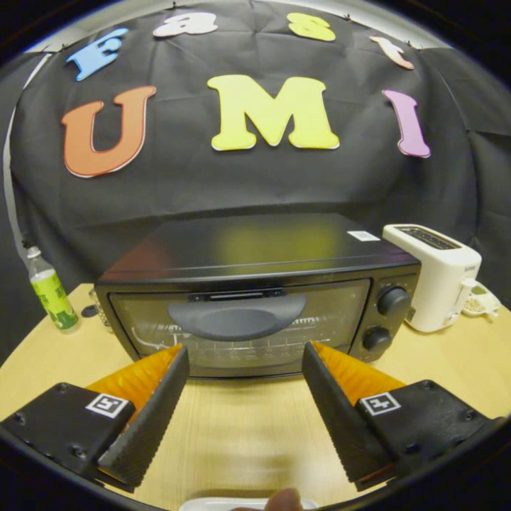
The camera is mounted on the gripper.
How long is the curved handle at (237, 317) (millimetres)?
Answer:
around 96 mm
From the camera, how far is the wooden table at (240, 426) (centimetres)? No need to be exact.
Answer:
Its depth is about 21 cm.
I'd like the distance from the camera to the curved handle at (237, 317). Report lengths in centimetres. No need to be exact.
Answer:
Roughly 17 cm.
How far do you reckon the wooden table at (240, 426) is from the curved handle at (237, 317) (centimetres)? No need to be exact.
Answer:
Straight line: 18 cm.
